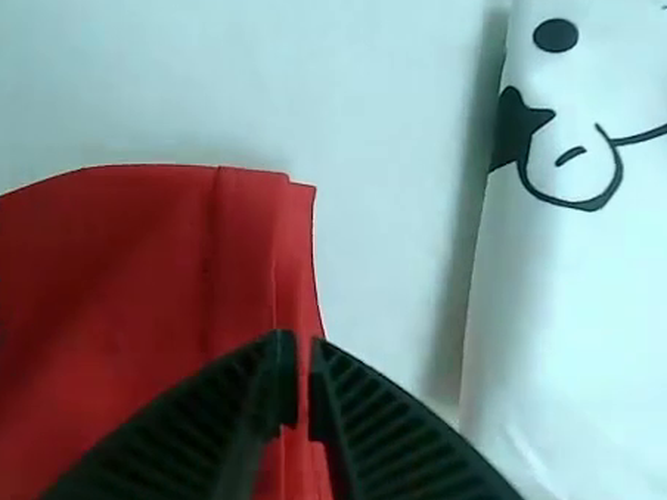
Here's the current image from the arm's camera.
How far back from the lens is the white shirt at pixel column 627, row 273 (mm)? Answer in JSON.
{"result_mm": 169}
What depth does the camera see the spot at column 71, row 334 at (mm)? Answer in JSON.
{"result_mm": 163}
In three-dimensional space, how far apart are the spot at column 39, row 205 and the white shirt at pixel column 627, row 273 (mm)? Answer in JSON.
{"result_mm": 151}
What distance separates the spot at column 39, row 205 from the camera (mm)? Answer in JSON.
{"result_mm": 172}
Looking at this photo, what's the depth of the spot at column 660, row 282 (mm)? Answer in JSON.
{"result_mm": 170}
